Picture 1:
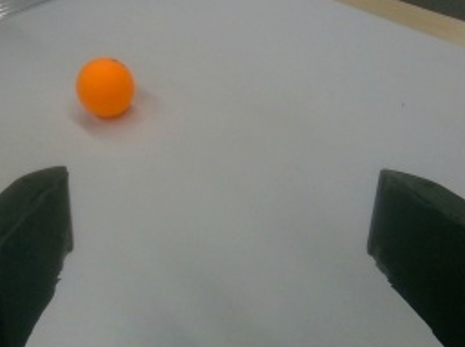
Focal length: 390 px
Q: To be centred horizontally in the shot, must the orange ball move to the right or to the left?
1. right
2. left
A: 1
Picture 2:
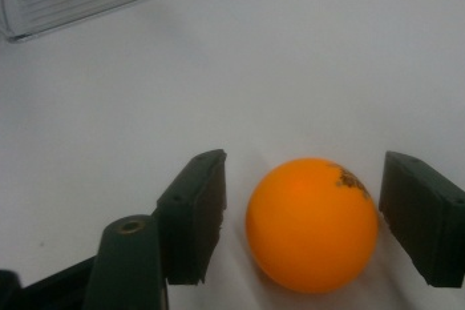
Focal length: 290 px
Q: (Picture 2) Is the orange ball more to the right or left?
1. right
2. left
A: 1
